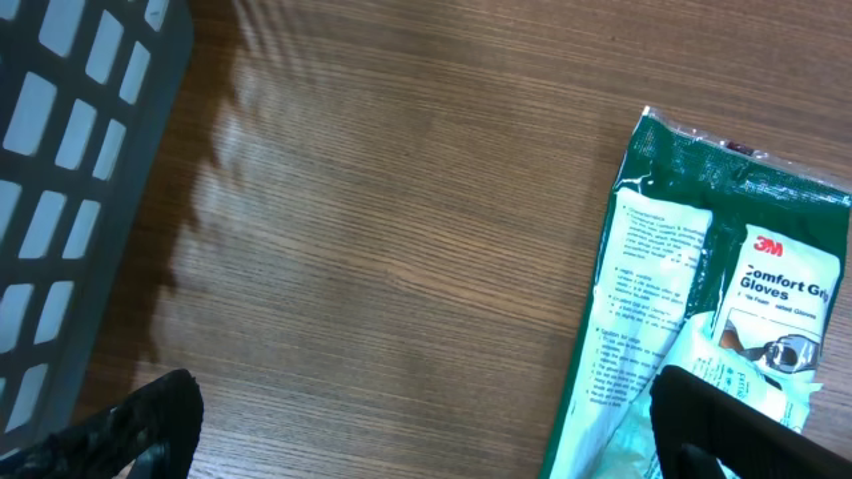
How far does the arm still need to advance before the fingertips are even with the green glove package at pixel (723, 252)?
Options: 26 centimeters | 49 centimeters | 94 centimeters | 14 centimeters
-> 14 centimeters
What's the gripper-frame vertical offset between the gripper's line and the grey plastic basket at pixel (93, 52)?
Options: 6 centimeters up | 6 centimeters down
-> 6 centimeters up
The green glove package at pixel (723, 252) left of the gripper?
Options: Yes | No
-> No
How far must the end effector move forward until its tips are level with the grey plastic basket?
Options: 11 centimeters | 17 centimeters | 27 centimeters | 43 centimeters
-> 11 centimeters
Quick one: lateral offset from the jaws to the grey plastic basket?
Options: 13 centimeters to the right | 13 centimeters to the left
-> 13 centimeters to the left
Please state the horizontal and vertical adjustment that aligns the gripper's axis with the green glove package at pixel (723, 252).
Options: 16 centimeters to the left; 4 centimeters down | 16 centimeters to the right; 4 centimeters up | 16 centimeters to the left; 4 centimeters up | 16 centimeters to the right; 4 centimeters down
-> 16 centimeters to the right; 4 centimeters down
